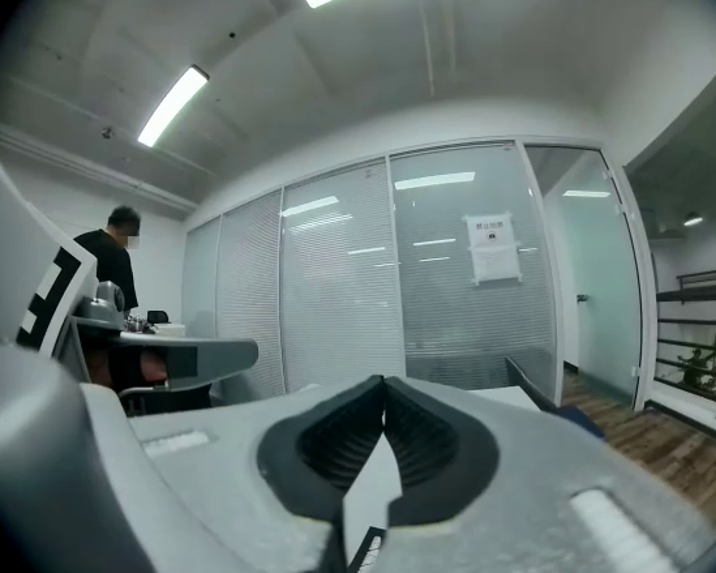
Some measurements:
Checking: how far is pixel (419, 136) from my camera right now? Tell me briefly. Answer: Looks like 1.46 m.
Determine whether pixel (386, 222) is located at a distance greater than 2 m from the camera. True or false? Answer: false
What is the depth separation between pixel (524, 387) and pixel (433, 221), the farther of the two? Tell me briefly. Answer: Around 0.75 m, I think.
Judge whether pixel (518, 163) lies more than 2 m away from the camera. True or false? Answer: false
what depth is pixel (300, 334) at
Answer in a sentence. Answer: I'd estimate 1.74 m.
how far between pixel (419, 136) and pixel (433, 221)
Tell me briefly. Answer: Estimated: 0.86 m.
